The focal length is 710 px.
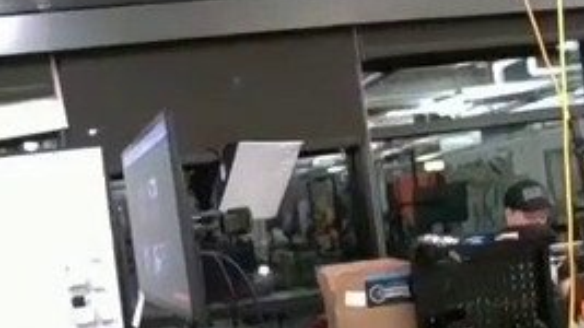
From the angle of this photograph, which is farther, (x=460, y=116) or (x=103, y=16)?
(x=460, y=116)

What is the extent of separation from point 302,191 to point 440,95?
0.898 metres

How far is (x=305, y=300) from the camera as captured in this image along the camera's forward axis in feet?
11.863

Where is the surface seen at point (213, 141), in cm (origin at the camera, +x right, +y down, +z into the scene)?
(-40.3, -11.1, 354.6)

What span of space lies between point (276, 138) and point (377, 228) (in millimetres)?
678

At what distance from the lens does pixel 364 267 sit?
2463 mm

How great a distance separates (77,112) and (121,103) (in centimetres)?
21.9

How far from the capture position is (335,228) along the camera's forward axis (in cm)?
367.5

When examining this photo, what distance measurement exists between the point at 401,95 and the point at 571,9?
1.137 m

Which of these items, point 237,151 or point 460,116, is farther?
point 460,116

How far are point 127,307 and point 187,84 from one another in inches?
45.24

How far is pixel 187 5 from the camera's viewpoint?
140.07 inches

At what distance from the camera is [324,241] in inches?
143.89

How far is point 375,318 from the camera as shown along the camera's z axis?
2.387m

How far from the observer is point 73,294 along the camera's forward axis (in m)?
3.047

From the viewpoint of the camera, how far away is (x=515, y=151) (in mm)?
3971

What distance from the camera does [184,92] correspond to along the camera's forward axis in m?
3.534

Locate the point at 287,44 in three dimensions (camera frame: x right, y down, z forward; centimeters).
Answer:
(-4.1, -59.4, 369.8)

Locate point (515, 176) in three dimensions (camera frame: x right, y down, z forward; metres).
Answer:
(1.138, 0.077, 3.948)

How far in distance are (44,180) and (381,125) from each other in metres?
1.734
